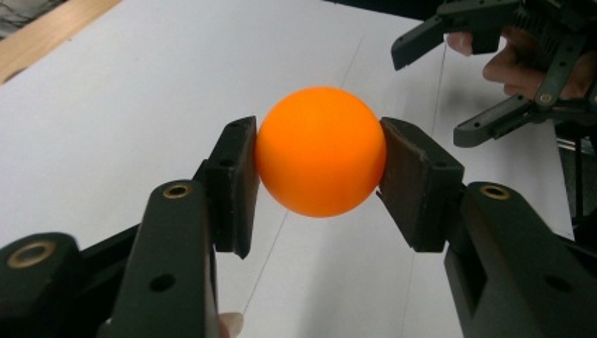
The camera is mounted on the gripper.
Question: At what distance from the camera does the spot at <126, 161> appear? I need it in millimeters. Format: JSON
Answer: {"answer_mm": 242}

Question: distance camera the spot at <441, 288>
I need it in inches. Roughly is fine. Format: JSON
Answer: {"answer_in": 8}

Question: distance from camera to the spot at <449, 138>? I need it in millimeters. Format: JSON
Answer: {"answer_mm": 272}

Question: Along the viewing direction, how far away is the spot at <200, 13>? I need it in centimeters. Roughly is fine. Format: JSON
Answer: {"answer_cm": 38}

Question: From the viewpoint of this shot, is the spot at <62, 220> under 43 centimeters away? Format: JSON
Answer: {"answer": true}

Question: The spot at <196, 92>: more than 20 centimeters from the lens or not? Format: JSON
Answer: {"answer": true}

